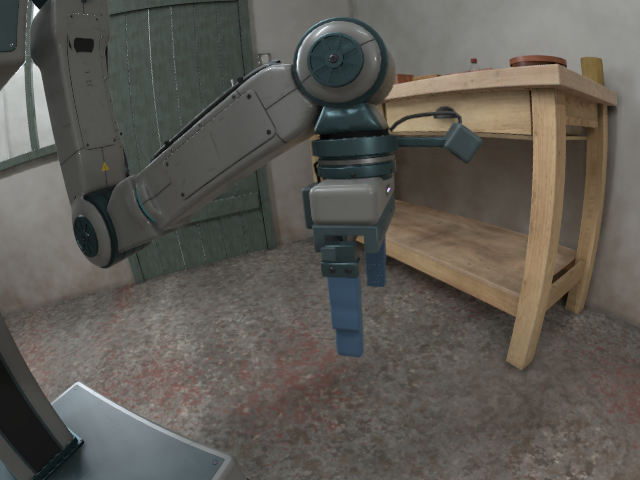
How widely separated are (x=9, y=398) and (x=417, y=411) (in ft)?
3.10

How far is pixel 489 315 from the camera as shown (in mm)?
1175

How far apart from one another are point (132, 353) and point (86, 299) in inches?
32.93

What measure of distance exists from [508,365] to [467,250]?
48.1 cm

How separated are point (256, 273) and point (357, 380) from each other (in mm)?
1019

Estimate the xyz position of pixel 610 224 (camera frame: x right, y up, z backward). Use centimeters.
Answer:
(113.3, 6.0, -93.2)

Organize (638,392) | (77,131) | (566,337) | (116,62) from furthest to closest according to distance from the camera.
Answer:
1. (116,62)
2. (566,337)
3. (638,392)
4. (77,131)

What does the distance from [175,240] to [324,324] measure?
112.6 centimetres

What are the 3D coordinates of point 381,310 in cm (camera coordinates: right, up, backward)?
(25.6, -29.3, -133.2)

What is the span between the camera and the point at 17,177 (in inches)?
52.84

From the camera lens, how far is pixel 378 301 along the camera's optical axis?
140.4cm

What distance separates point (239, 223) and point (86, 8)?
176.4cm

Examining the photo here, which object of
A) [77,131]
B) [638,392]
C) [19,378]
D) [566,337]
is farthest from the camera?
[566,337]

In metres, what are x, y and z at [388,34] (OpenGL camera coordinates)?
(0.436, 1.307, -1.783)

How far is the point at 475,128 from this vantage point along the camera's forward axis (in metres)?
0.86

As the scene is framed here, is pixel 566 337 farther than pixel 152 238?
Yes

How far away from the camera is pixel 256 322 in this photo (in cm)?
133.9

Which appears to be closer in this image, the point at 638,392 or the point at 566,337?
the point at 638,392

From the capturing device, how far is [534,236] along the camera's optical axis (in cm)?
75.5

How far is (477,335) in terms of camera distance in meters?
1.07

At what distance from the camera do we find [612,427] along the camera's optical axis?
0.54 m

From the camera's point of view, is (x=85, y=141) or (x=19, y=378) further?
(x=19, y=378)

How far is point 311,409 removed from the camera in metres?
0.86
